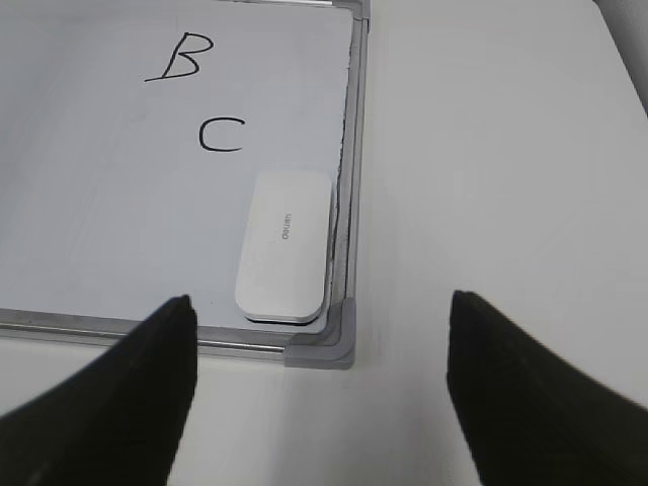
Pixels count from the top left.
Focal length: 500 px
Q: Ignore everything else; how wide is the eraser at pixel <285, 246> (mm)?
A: 63mm
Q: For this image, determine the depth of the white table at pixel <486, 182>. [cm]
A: 43.6cm
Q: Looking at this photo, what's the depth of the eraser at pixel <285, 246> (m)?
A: 0.361m
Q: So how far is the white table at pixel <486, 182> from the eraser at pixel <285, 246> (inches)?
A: 7.6in
